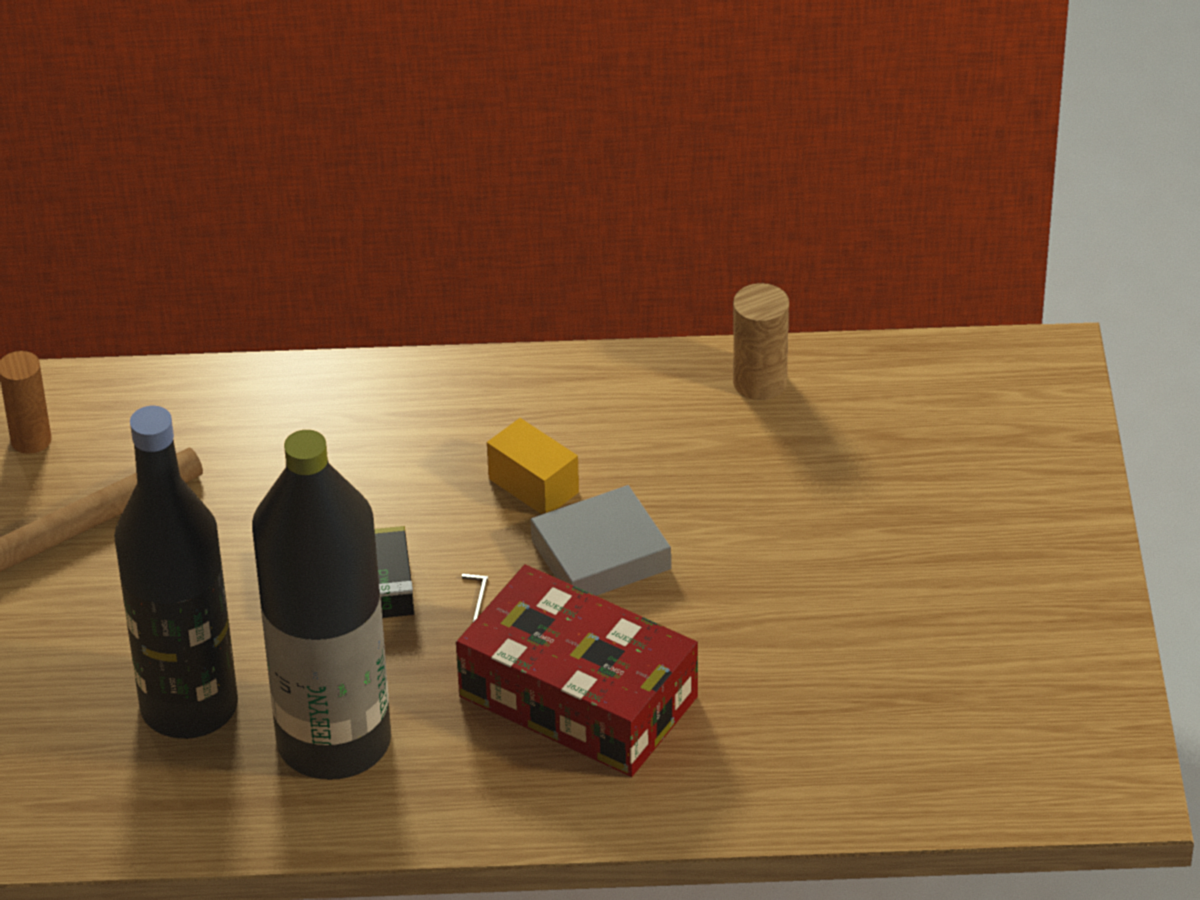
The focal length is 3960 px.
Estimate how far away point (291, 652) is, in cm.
288.9
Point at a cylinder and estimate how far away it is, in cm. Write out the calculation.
Position in the image: (760, 341)
Edge pixels: (759, 399), (761, 284)
Size in pixels = sqrt((761 - 759)**2 + (399 - 284)**2) = 115 px
Physical size ~ 9.9 cm
Distance = focal length * physical size / size in pixels = 3960 * 9.9 / 115 = 340.9 cm
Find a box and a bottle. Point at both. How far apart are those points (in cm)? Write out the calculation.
Box: pixel (601, 542), depth ~ 311.7 cm
Bottle: pixel (173, 592), depth ~ 290.0 cm
Gap in the image plane ~ 31.5 cm
Depth gap = 311.7 - 290.0 = 21.7 cm
Distance = sqrt(gap in the image plane**2 + depth gap**2) = sqrt(31.5**2 + 21.7**2) = 38.3 cm
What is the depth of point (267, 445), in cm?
323.9
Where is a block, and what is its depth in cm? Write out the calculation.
Position in the image: (533, 467)
Edge pixels: (491, 439), (574, 494)
Size in pixels = sqrt((574 - 491)**2 + (494 - 439)**2) = 100 px
Physical size ~ 8.0 cm
Distance = focal length * physical size / size in pixels = 3960 * 8.0 / 100 = 316.8 cm
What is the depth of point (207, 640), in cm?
294.9
